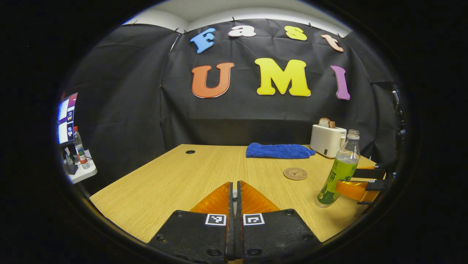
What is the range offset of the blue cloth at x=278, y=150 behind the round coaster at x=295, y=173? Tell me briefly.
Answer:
Estimated 20.0 cm.
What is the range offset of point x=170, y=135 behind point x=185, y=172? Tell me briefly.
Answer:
Estimated 41.0 cm.
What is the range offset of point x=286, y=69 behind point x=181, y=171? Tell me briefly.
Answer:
Estimated 18.8 cm.
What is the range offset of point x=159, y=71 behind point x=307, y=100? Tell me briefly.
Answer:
Estimated 8.6 cm.
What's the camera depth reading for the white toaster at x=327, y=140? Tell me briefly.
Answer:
Roughly 41.4 cm from the viewpoint.
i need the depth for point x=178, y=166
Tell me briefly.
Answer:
That's 41.6 cm.
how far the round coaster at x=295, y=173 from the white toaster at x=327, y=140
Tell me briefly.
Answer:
Best guess: 26.9 cm.
